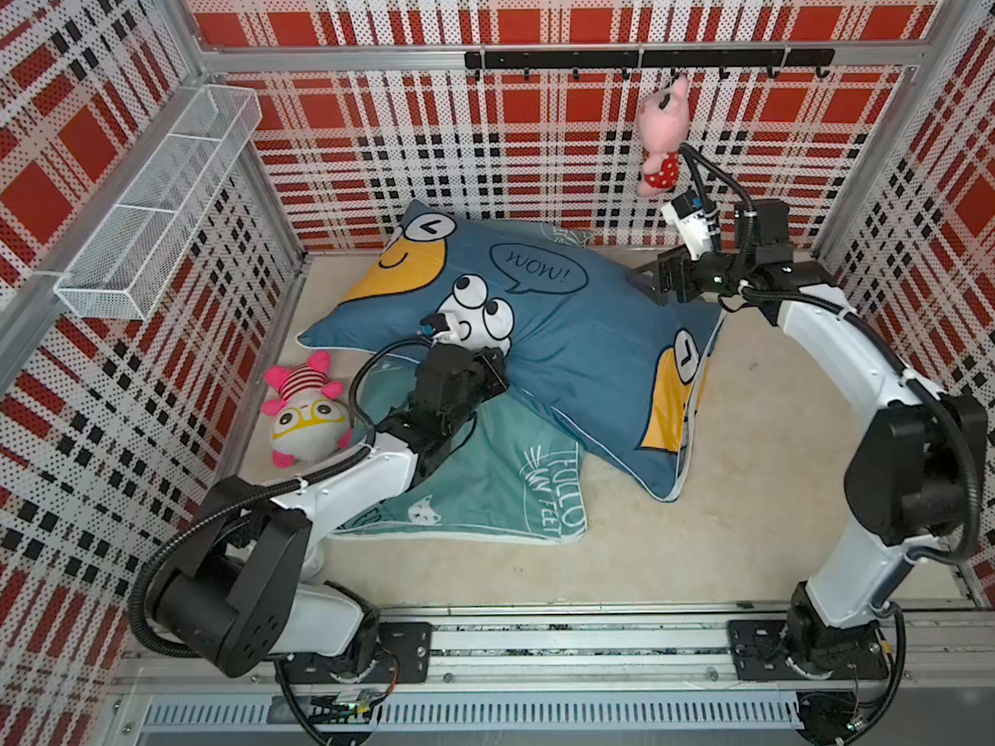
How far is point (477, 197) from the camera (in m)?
1.185
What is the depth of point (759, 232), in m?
0.678
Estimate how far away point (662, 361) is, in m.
0.886
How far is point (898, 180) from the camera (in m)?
1.028
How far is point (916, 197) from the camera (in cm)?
97.8
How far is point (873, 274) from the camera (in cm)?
109.6
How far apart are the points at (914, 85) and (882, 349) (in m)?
0.654
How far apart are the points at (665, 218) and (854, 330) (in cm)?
30.1
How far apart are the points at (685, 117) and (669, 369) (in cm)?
42.7
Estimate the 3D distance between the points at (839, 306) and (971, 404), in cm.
15.1
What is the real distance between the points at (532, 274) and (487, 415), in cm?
24.1
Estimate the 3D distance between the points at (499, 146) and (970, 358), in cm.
86.9
